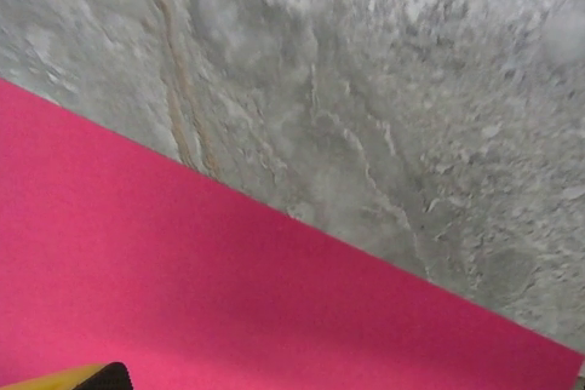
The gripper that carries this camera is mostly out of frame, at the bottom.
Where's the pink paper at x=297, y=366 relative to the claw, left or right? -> left
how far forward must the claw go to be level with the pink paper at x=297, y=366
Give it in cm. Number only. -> 1.9
